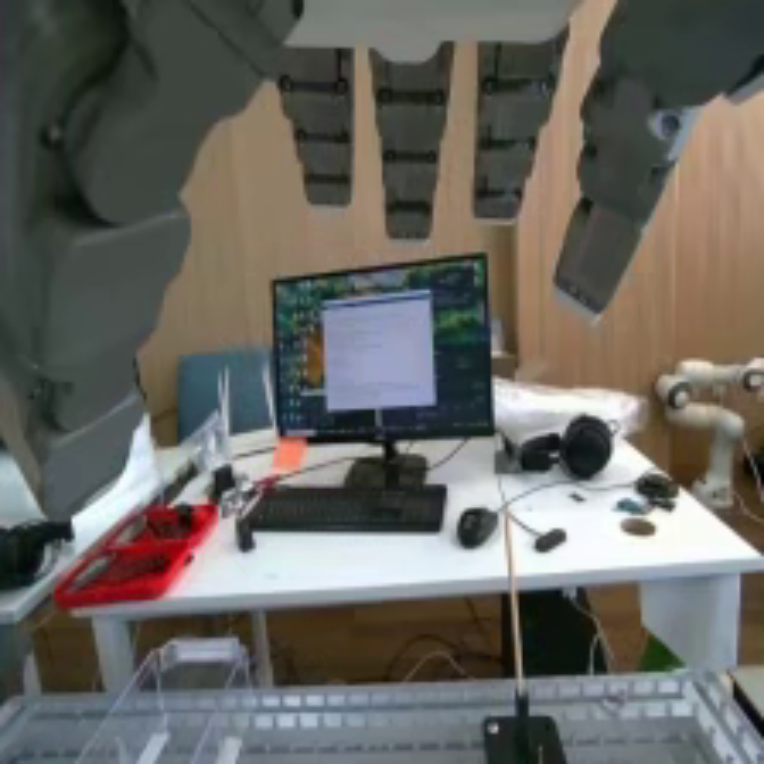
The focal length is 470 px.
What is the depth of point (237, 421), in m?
2.541
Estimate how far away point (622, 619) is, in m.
1.807
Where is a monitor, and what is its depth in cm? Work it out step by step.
Location: (387, 353)
Opposite edges: (278, 365), (489, 354)
Size in the image = √((489 − 278)² + (365 − 354)²) = 211 px
Physical size ≈ 52.4 cm
Distance = focal length × physical size / size in the image = 470 × 52.4 / 211 = 116.7 cm
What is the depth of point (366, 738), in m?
0.453
